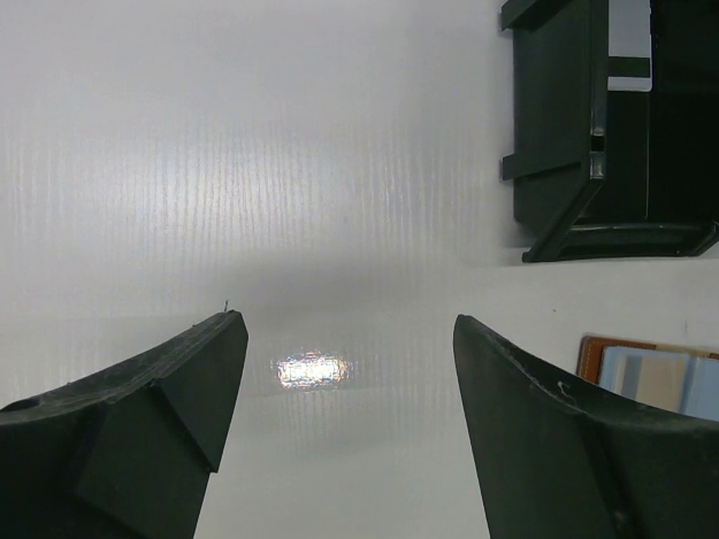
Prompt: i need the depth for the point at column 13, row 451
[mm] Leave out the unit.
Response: 52

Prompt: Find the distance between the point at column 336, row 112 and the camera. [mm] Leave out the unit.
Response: 249

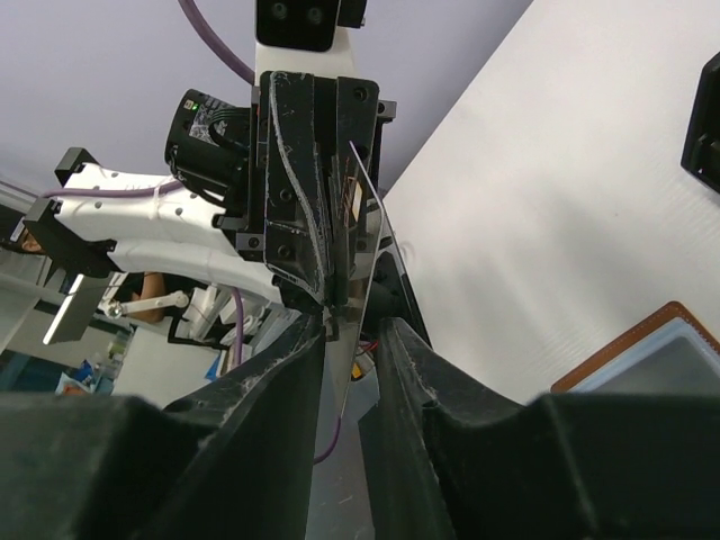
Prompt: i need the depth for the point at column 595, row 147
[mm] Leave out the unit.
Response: 382

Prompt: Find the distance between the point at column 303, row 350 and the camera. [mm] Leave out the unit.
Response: 103

